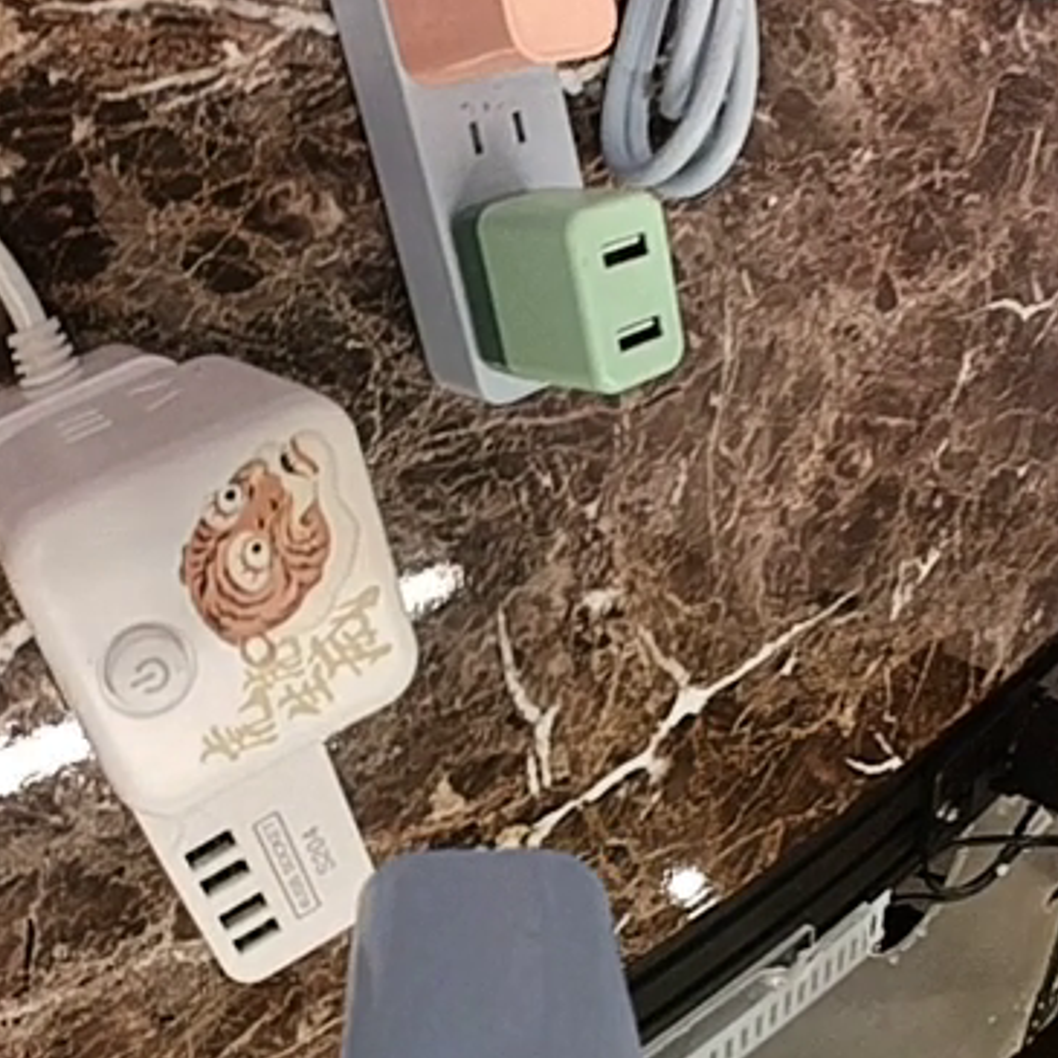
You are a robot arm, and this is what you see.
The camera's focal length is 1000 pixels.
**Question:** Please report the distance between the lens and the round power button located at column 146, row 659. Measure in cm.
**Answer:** Close to 14.0 centimetres.

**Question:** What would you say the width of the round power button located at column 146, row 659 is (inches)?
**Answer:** I'd put it at 0.5 inches.

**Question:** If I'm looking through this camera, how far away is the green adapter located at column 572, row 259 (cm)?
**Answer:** That's 18.4 centimetres.

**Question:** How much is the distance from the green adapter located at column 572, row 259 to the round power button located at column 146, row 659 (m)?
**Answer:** It comes to 0.110 metres.

